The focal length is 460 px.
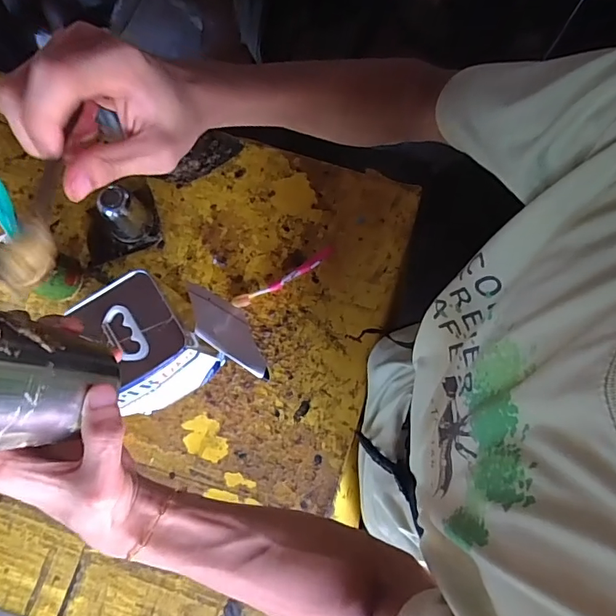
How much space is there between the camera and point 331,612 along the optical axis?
33.0 cm

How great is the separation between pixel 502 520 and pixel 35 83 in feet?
1.00

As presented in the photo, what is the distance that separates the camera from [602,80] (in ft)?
0.88

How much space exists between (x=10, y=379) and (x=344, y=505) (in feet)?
1.88

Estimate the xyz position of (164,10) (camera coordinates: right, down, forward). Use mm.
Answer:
(-452, -935, 1420)

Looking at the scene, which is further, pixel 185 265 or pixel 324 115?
pixel 185 265

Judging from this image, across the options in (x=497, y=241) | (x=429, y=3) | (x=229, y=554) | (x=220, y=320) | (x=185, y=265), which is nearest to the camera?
(x=229, y=554)

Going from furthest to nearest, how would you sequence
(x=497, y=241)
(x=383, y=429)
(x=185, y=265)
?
1. (x=185, y=265)
2. (x=383, y=429)
3. (x=497, y=241)

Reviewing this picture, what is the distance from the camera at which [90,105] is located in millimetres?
213

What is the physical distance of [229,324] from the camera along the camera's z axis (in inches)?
26.77

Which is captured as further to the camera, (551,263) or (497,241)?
(497,241)

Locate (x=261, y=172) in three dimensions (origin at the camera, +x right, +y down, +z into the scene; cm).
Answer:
(-7.9, -23.1, 77.5)

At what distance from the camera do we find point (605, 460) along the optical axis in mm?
205

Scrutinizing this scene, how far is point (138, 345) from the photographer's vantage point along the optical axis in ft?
1.62

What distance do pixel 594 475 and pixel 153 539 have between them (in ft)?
0.81

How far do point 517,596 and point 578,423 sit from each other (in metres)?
0.09

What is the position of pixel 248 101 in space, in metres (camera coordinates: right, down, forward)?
(-0.041, -0.141, 0.311)

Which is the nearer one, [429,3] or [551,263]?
[551,263]

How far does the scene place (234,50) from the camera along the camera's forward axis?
1577 millimetres

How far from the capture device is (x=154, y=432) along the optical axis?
69.4 centimetres

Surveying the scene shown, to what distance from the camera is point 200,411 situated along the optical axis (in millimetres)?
698

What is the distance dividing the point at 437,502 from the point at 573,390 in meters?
0.18

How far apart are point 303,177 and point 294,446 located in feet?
1.43
